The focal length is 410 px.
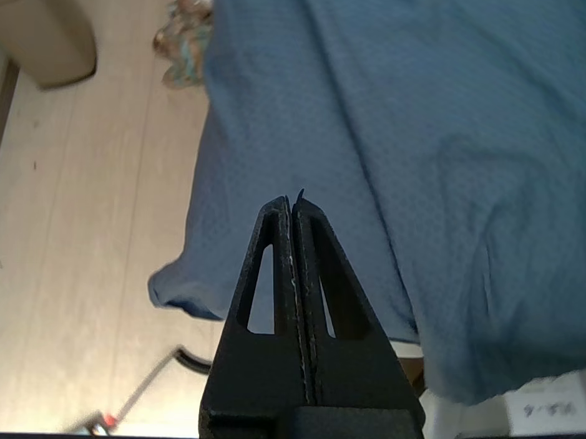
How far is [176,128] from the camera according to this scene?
38.16 inches

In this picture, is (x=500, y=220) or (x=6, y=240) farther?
(x=6, y=240)

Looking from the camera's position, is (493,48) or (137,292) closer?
(493,48)

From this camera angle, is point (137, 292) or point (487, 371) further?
point (137, 292)

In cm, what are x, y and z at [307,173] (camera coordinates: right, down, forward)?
(1.0, -3.4, 30.7)

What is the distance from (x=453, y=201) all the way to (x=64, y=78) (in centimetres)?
107.2

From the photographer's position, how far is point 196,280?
0.352 metres

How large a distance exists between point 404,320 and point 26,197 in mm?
938

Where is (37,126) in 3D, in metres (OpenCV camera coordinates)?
(-0.648, -0.236, 0.969)

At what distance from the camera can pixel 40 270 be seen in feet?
2.856

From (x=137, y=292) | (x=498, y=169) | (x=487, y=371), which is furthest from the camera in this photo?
(x=137, y=292)

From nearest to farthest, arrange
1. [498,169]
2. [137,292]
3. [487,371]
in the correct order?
1. [498,169]
2. [487,371]
3. [137,292]

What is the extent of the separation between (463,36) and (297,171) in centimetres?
15.3

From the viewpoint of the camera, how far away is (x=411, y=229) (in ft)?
0.992

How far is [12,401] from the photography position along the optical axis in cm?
79.4

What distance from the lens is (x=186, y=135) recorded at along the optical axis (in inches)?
37.95

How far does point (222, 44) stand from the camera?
0.367m

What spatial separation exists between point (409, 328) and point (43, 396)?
816mm

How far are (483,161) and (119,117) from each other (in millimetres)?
913

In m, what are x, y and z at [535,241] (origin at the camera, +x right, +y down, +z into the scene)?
(0.175, 0.016, 0.310)

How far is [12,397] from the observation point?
797mm

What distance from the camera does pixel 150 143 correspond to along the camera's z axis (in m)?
0.958

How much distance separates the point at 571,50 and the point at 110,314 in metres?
0.869
